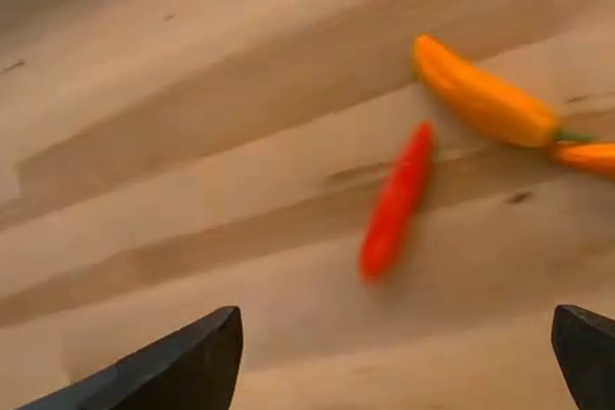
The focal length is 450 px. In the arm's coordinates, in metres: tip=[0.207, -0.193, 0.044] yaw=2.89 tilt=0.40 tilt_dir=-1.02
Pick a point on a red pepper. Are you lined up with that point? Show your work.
Red pepper: pixel (395, 202)
Where the gripper would land: (438, 288)
Error right in the picture ≈ -0.014 m
Error up in the picture ≈ 0.029 m
Picture right, in the arm's axes = (cos(yaw), sin(yaw)) = (cos(2.89), sin(2.89)) = (-0.969, 0.249)
Picture up, in the arm's axes = (-sin(yaw), cos(yaw)) = (-0.249, -0.969)
Move = error right × picture right + error up × picture up = -0.014 × (-0.969, 0.249) + 0.029 × (-0.249, -0.969) = (0.006, -0.032) m
Goal = tip + move = (0.207, -0.193) + (0.006, -0.032) = (0.213, -0.225) m
Distance to move = √(0.006² + (-0.032)²) = 0.033 m
Lined up (within 0.02 m)? 0.033 ≥ 0.02, so no
